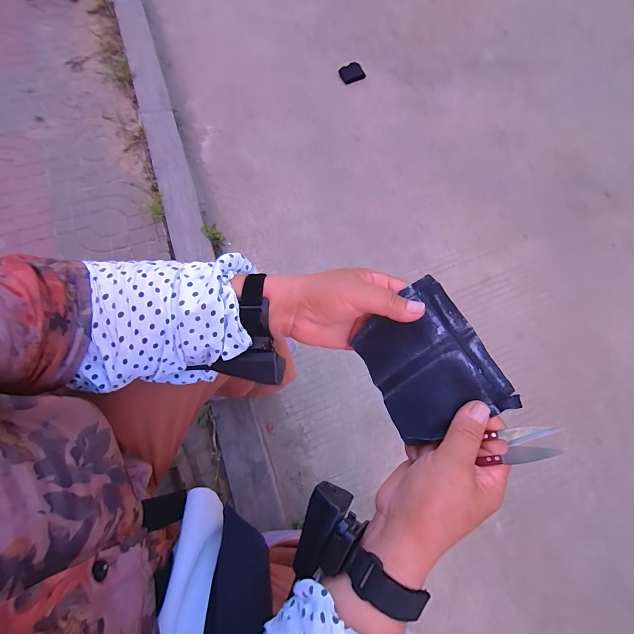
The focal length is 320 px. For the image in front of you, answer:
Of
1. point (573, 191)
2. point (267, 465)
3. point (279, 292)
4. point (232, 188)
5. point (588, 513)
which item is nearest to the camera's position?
point (279, 292)

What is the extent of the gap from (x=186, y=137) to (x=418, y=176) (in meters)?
0.90

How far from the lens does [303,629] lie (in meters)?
0.23

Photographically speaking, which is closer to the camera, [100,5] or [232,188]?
[232,188]

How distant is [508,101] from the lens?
1389 mm

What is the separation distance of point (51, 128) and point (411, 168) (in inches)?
50.50

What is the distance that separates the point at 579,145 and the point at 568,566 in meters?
1.50

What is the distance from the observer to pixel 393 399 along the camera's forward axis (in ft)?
1.02

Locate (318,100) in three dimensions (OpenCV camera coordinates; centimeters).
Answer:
(0.7, -88.0, 131.2)

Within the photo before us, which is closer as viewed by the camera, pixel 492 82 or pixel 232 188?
pixel 232 188

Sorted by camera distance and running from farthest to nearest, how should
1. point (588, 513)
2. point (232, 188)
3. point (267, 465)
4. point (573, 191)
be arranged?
point (573, 191)
point (232, 188)
point (588, 513)
point (267, 465)

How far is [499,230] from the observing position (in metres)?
1.19

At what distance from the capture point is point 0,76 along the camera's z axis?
1.17m

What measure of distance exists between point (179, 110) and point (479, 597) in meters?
1.84

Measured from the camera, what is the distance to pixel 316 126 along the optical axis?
1.26m

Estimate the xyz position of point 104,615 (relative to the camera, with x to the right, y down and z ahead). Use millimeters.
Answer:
(-140, 197, 213)

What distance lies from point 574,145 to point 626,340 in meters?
0.84

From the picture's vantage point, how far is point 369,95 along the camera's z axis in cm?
135.0

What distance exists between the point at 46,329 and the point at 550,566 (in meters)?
1.17

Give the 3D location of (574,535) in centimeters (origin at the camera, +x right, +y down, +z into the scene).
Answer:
(67.0, 56.7, 83.6)

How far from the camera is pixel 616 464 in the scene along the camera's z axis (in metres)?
0.88

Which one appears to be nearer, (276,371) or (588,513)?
(276,371)

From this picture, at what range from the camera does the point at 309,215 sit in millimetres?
1155
